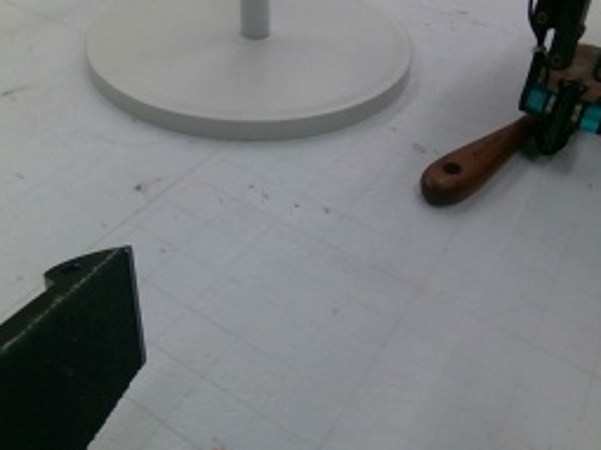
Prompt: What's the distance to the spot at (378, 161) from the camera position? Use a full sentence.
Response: From the viewpoint of this photo, the spot at (378, 161) is 27.2 cm away.

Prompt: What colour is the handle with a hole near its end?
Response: The handle is reddish brown.

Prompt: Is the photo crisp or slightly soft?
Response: Slightly soft and grainy.

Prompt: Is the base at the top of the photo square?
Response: No, it's round.

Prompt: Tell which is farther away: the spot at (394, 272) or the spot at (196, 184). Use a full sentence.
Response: As for the spot at (394, 272) and the spot at (196, 184), the farther away is the spot at (196, 184).

